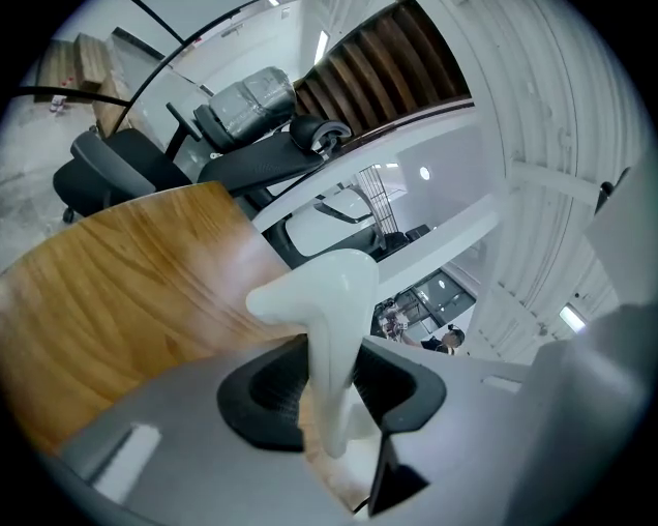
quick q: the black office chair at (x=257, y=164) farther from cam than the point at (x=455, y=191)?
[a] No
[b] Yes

[a]

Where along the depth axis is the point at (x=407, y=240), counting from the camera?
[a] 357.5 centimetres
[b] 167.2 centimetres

[b]

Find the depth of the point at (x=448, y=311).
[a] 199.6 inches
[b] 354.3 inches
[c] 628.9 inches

[a]

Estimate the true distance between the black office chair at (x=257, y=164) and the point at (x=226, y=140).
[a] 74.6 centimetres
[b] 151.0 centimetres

[b]

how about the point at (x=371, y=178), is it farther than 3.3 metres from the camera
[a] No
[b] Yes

[b]

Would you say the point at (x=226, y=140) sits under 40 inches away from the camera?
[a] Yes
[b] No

[b]

